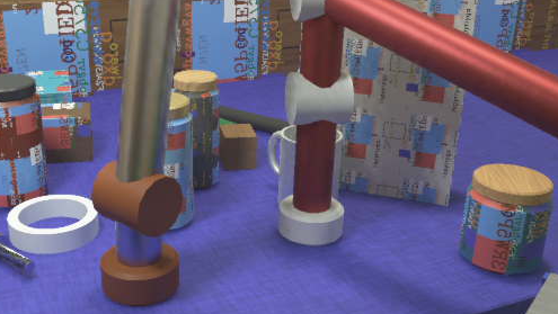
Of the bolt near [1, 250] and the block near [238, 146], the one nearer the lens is the bolt.
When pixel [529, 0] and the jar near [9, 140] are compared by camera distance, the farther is pixel [529, 0].
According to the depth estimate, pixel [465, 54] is 22.4in from the camera.
